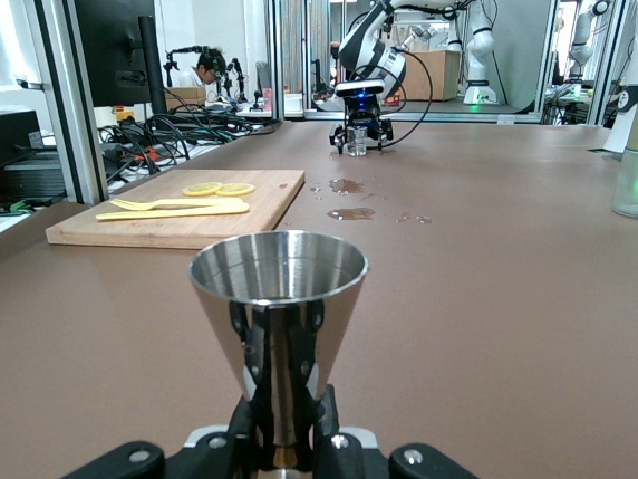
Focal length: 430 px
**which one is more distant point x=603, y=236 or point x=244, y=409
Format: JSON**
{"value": "point x=603, y=236"}

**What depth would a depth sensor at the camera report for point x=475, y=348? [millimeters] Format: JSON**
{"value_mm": 283}

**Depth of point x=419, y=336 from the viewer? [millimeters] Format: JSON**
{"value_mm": 296}

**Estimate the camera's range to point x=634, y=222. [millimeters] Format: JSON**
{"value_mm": 528}

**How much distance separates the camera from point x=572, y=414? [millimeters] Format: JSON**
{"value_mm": 226}

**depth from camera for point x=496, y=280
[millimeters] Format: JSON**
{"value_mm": 378}

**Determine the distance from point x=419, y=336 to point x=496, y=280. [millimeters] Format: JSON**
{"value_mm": 123}

